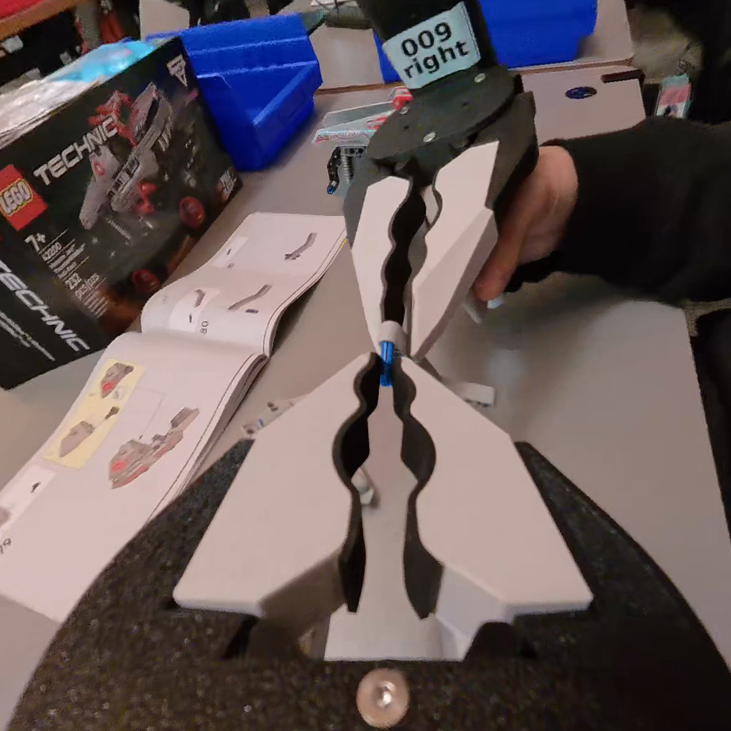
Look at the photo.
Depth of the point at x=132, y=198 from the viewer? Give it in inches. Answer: 15.3 inches
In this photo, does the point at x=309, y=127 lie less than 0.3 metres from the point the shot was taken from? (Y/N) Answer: N
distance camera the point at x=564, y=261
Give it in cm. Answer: 27.6 centimetres
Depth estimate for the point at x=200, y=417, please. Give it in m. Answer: 0.292 metres
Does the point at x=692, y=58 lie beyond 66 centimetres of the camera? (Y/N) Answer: Y
